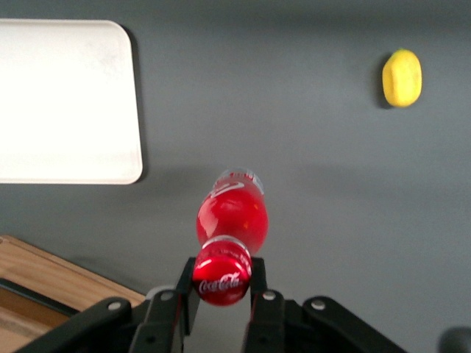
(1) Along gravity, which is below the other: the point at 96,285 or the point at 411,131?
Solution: The point at 411,131.
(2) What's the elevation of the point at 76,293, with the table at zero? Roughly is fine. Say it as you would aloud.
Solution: Six centimetres.
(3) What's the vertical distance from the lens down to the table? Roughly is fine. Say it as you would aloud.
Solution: Forty-nine centimetres.
